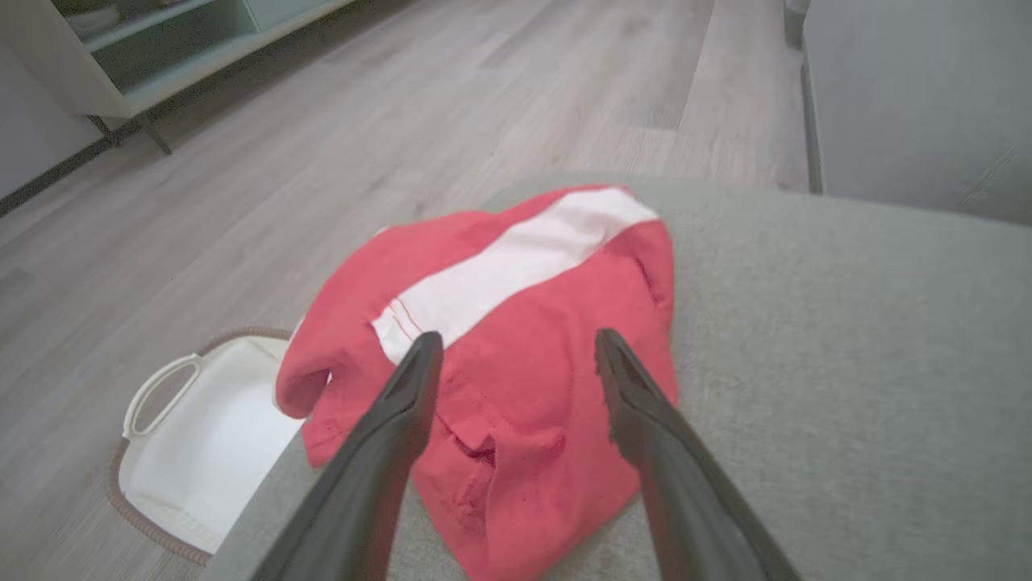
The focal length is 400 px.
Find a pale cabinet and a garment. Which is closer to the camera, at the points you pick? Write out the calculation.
Pale cabinet: at (185, 48), depth ≈ 131.9 cm
Garment: at (516, 387), depth ≈ 15.8 cm
Comparison: 15.8 < 131.9
Answer: garment
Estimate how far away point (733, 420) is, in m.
0.160
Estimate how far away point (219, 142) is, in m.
1.328
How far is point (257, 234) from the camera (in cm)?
95.2
